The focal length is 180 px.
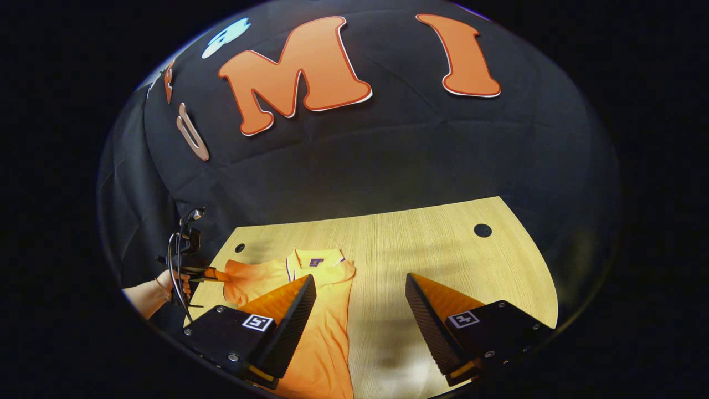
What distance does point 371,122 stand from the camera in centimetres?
34.3

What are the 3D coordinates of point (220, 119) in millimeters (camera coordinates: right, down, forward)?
(-385, -274, 336)

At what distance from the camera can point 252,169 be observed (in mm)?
470

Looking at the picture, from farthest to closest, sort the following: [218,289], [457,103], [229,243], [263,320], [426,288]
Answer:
[229,243], [218,289], [457,103], [426,288], [263,320]

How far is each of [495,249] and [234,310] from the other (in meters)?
0.475

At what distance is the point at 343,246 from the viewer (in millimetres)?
474

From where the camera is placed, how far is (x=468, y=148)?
13.73 inches

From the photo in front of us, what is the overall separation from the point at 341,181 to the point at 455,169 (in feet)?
1.011

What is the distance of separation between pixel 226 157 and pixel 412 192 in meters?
0.587

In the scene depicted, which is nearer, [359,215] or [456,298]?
[456,298]

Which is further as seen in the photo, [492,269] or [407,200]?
[407,200]

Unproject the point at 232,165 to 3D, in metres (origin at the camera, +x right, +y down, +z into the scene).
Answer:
(-0.398, -0.142, 0.465)

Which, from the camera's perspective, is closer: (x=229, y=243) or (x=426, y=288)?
(x=426, y=288)

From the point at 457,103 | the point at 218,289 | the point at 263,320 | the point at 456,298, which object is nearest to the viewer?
the point at 263,320

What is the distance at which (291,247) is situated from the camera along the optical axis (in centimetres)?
51.1

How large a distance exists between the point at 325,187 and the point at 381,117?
263 millimetres

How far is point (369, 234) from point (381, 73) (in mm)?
450

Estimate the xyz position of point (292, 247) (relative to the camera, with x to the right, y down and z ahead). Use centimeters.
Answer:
(-19.5, 15.1, 51.3)

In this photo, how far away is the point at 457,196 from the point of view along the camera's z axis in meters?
0.471

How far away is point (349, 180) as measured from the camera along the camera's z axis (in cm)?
47.2

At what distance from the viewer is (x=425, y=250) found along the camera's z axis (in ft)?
1.280

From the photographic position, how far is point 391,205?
1.724 ft

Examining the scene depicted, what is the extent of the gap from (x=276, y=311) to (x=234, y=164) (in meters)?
0.553
